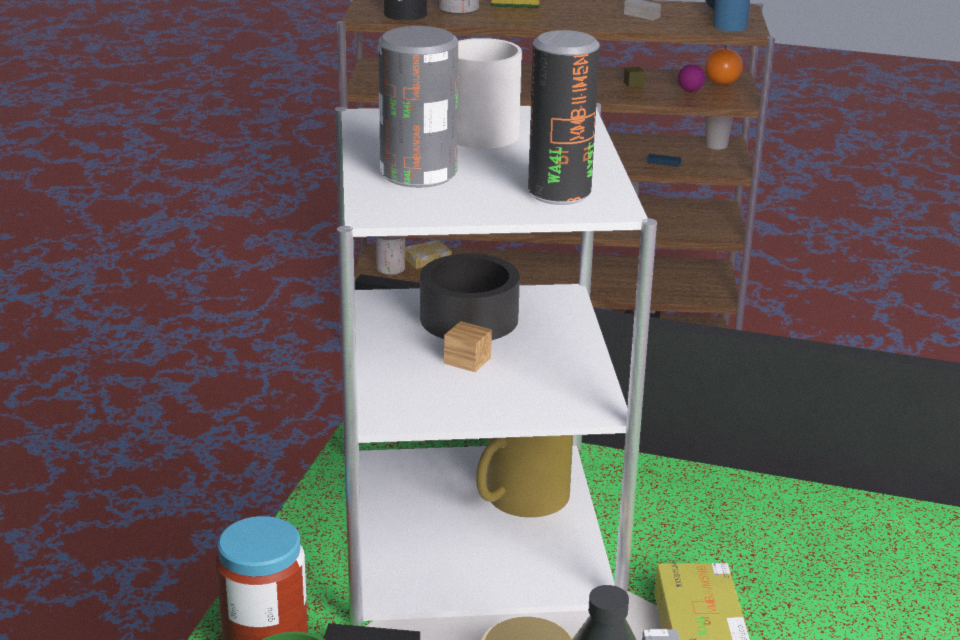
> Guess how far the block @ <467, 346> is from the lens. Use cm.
135 centimetres
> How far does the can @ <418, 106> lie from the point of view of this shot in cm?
121 centimetres
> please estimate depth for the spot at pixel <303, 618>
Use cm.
131 centimetres
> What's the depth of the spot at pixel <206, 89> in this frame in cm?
490 centimetres
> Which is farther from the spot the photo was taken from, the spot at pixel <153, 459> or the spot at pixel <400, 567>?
the spot at pixel <153, 459>
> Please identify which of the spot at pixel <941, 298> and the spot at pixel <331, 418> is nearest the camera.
the spot at pixel <331, 418>
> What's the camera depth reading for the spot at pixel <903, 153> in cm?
450 centimetres
